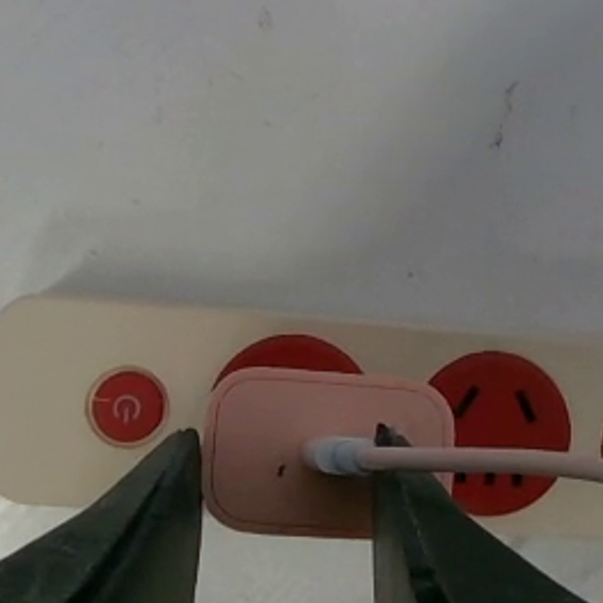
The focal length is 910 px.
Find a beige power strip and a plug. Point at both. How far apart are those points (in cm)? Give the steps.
Beige power strip: pixel (79, 365), depth ≈ 19.1 cm
Plug: pixel (262, 489), depth ≈ 14.7 cm
Difference in the image plane ≈ 4.6 cm
Depth difference = 19.1 - 14.7 = 4.4 cm
Straight-line distance = √(difference in the image plane² + depth difference²) = √(4.6² + 4.4²) = 6.4 cm
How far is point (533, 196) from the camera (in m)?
0.230
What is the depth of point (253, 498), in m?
0.147
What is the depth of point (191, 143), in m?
0.220
